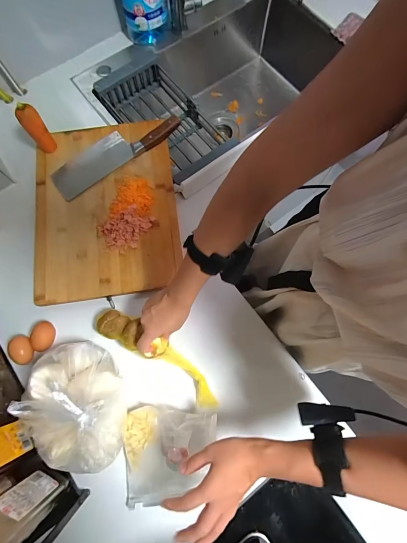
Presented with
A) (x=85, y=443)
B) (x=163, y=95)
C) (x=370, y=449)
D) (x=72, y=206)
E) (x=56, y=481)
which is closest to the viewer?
(x=370, y=449)

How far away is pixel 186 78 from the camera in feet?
2.971

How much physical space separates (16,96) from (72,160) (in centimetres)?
26.6

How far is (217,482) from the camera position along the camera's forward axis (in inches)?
14.40

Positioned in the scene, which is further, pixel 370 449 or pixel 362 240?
pixel 370 449

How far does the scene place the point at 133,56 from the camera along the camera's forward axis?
76.4 cm

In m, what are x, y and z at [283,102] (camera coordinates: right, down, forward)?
(0.269, -0.566, 0.951)

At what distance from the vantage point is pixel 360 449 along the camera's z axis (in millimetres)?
327

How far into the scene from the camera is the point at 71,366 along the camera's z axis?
1.590 feet

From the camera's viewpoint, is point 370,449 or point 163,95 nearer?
point 370,449

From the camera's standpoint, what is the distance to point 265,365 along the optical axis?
564 mm

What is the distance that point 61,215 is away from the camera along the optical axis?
2.025 ft

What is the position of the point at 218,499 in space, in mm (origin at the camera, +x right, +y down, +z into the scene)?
(19, 291, 363)

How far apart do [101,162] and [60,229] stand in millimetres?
203

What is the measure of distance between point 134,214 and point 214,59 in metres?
0.661

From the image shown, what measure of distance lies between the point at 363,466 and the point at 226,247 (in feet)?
0.988

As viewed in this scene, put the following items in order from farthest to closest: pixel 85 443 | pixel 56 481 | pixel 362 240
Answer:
1. pixel 56 481
2. pixel 85 443
3. pixel 362 240

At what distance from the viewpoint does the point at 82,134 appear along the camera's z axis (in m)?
0.663

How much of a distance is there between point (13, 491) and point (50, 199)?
0.527m

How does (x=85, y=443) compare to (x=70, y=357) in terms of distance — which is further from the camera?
(x=70, y=357)

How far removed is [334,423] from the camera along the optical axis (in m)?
0.371

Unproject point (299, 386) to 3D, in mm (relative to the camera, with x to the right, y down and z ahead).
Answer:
(190, 228, 560)

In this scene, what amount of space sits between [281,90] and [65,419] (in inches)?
43.33
